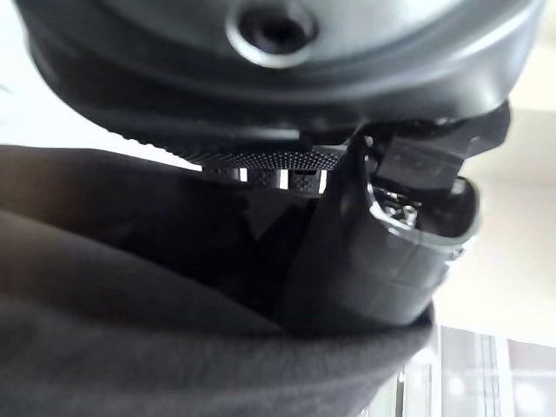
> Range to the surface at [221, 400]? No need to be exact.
61 mm.
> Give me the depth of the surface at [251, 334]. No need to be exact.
67 mm.
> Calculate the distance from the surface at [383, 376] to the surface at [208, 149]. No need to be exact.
82 mm.
